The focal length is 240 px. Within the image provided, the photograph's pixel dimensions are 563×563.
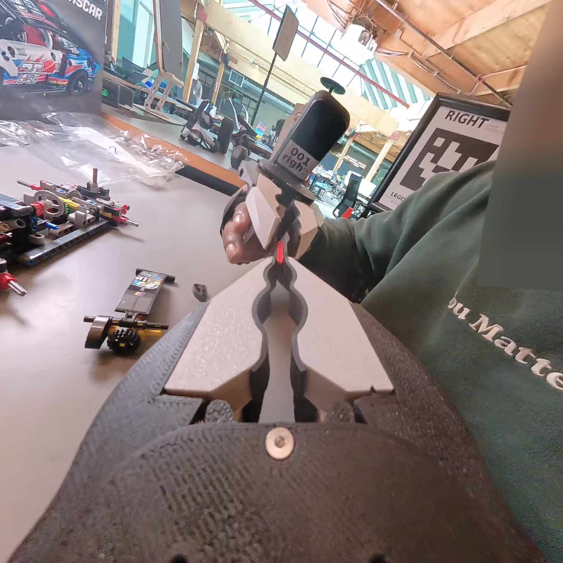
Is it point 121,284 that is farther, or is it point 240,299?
point 121,284

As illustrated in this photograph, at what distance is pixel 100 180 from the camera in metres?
0.387

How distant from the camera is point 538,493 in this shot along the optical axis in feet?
0.469

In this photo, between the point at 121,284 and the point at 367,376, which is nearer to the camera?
the point at 367,376

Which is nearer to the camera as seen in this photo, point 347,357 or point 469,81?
point 347,357

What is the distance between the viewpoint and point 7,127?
388 millimetres

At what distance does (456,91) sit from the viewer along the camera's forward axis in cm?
418.4

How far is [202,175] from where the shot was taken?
0.659m

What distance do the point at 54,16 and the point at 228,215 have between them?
21.10 inches

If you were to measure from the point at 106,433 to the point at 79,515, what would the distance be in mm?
16

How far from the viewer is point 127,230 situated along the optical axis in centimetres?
32.5

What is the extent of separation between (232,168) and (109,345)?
65.5 cm

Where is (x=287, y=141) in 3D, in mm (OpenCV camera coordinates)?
(7, -150, 253)

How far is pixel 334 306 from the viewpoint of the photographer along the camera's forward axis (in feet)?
0.311

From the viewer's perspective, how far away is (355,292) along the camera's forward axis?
0.461 metres

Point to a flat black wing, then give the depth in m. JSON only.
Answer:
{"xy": [143, 289], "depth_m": 0.211}

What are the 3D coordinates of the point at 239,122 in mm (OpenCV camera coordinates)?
(-217, -823, 1225)

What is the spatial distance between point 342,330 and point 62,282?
0.837ft
